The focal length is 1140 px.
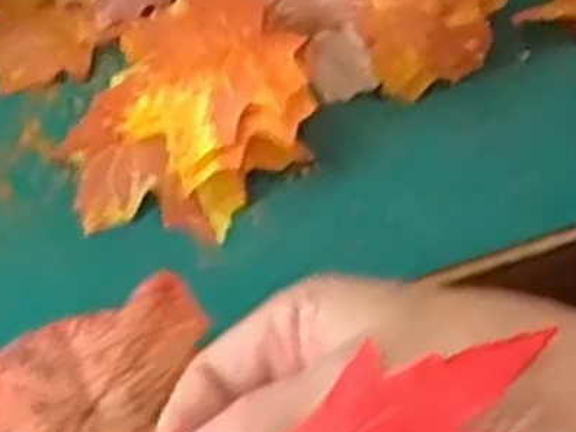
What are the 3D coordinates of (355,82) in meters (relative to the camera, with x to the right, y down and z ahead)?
(0.027, -0.055, 0.474)

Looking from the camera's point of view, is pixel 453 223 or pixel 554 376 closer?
pixel 554 376

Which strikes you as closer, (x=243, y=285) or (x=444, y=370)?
(x=444, y=370)

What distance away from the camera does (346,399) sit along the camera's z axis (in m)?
0.297

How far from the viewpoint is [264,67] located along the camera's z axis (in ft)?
1.436

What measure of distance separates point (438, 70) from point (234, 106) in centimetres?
9.3

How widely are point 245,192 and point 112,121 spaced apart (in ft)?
0.198

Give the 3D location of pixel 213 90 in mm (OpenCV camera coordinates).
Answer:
(-29, -48, 441)

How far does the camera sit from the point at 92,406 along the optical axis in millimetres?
333

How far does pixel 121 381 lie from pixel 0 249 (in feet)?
0.376

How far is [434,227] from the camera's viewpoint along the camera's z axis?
0.446 m

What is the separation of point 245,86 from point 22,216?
9.9cm

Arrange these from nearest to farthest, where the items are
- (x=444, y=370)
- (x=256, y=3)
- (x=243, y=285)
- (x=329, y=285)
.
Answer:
1. (x=444, y=370)
2. (x=329, y=285)
3. (x=243, y=285)
4. (x=256, y=3)

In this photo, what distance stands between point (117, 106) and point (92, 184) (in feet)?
0.109

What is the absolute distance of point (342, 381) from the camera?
29.9cm

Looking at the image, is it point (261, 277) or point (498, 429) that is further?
point (261, 277)

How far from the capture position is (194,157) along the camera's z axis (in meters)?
0.435

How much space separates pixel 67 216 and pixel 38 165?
1.08 inches

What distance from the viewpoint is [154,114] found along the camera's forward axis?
1.455 ft

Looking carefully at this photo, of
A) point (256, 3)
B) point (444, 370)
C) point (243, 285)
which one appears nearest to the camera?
point (444, 370)

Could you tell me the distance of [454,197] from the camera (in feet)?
1.490

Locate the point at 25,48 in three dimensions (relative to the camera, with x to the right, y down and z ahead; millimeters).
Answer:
(-113, -72, 484)

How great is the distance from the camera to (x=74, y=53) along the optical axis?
1.556ft
